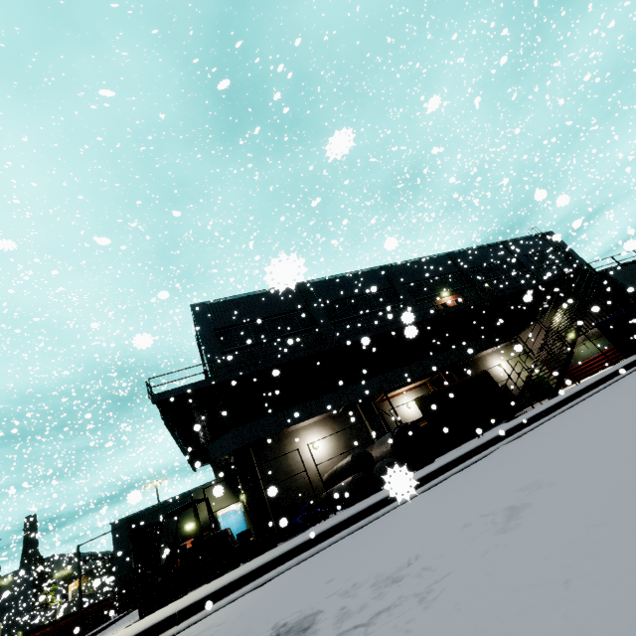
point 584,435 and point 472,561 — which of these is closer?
point 472,561

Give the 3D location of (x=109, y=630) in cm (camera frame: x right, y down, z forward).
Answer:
(-794, 1192, 1212)

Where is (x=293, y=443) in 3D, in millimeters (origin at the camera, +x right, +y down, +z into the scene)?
(-1407, 7264, 18375)

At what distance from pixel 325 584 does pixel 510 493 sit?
2234 millimetres

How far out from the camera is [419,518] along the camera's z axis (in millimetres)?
4449

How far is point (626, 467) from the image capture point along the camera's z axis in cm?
245

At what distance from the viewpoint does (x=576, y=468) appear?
120 inches

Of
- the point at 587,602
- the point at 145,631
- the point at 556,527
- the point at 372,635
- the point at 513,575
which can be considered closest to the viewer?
the point at 587,602

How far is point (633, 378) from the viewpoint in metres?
8.54

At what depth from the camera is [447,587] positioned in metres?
1.95

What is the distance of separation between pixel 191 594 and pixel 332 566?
526 cm

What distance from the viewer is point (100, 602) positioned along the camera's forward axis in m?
16.6

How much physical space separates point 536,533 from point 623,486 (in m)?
0.67

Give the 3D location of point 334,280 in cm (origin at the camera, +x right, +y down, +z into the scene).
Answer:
(136, -309, 2639)

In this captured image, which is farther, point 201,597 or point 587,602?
point 201,597

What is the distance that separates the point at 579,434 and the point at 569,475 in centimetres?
223

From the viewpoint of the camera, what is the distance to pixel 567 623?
1190 mm

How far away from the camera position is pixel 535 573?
64.0 inches

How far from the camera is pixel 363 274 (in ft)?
90.1

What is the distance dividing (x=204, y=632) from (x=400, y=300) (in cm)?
2469

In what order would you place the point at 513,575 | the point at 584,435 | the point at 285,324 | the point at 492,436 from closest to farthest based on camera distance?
the point at 513,575 → the point at 584,435 → the point at 492,436 → the point at 285,324

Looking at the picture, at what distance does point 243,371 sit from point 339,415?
272 inches

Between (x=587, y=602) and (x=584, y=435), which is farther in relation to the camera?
(x=584, y=435)
